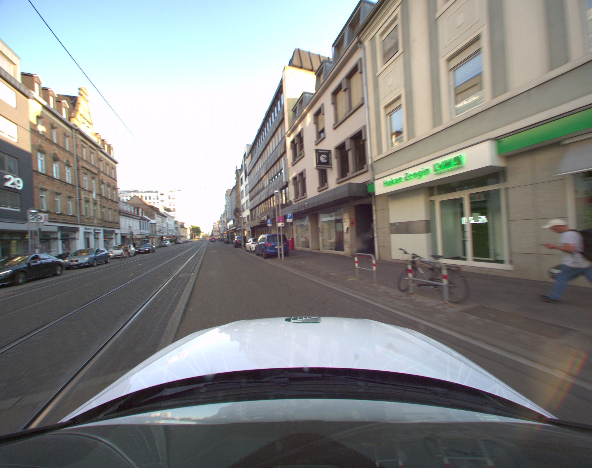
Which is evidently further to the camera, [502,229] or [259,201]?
[259,201]

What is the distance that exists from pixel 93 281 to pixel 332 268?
977cm

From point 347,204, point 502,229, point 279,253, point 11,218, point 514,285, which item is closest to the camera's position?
point 514,285

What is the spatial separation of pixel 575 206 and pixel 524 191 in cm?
99

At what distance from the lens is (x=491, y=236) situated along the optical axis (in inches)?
318

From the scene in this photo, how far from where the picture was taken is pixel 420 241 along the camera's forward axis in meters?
8.72

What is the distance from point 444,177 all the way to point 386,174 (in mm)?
2376

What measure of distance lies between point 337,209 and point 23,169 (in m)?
28.4

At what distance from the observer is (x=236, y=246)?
32.6 metres

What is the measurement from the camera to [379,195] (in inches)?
420

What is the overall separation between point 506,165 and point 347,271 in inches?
221

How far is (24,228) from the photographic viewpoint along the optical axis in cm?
1791

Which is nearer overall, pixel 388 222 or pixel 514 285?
pixel 514 285

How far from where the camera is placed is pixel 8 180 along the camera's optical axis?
1855 cm

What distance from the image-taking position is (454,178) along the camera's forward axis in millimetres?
7383

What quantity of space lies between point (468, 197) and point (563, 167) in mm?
4192

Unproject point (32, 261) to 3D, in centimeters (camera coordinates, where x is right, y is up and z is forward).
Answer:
(-1328, -141, 1100)

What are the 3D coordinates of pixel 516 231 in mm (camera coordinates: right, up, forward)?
(5793, 26, 5937)

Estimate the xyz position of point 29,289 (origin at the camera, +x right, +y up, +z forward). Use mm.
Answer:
(-9930, -2068, 8122)

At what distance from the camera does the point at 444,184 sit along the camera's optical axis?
8.99 metres

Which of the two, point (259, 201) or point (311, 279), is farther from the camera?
point (259, 201)

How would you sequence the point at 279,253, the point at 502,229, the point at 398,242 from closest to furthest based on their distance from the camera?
the point at 502,229 → the point at 398,242 → the point at 279,253

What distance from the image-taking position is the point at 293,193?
2139 cm
